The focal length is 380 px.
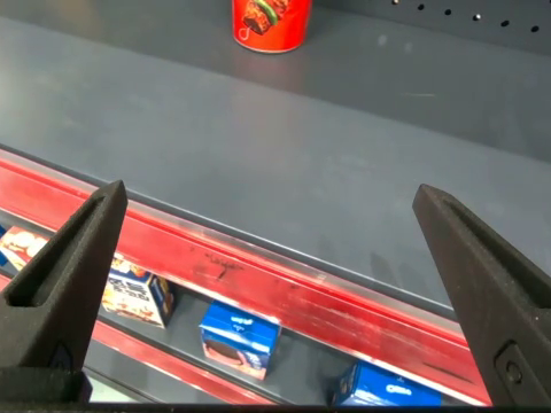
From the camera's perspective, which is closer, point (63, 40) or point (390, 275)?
point (390, 275)

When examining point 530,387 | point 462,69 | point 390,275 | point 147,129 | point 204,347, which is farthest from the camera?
point 204,347

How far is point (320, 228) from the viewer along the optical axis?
267mm

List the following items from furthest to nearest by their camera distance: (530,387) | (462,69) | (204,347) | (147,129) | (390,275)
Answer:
(204,347), (462,69), (147,129), (390,275), (530,387)

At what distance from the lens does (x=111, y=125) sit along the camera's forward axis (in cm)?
29.0

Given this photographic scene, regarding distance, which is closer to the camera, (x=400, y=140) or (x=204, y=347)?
(x=400, y=140)

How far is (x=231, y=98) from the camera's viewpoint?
12.95 inches

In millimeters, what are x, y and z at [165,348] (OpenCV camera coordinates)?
(-172, 221, 572)

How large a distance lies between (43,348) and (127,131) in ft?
0.818

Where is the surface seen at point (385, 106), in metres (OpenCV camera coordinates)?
(0.100, -0.093, 0.352)

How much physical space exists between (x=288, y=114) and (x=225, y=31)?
0.416ft

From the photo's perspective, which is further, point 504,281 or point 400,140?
point 400,140

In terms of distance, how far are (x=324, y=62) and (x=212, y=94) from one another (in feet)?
0.403

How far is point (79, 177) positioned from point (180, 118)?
0.306ft

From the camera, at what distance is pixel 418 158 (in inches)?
12.56

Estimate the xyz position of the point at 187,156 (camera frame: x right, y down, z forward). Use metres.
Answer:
(-0.069, -0.039, 0.286)

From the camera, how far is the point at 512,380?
3.31 inches

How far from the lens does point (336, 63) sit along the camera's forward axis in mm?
378

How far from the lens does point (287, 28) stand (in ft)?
1.161

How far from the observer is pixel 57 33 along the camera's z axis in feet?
1.143

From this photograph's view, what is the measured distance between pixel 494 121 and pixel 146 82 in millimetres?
317

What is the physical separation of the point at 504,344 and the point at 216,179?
221 millimetres

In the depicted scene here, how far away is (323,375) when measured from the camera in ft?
1.870
